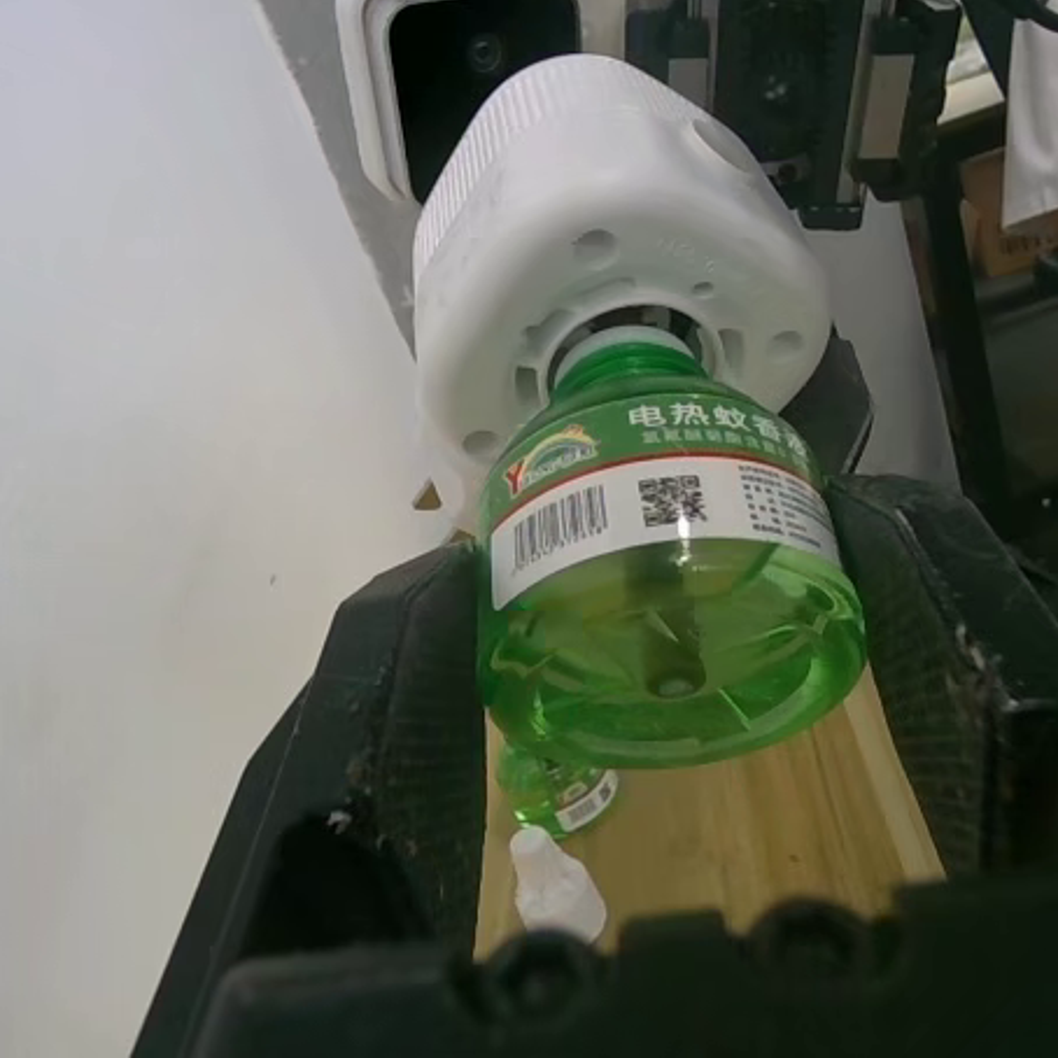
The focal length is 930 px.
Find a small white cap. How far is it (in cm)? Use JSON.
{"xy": [560, 896], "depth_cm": 31.5}
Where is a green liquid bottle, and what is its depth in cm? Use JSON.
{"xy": [672, 614], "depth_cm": 9.1}
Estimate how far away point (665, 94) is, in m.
0.14
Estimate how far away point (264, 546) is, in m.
0.47
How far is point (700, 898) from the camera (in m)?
0.32
